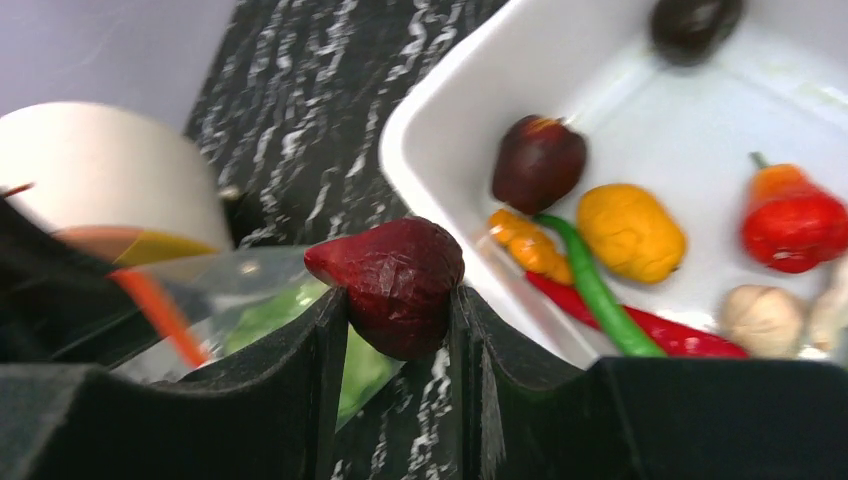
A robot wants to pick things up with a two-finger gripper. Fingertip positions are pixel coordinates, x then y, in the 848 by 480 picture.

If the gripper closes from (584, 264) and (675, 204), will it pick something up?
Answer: Yes

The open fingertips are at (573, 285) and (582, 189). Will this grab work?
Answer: No

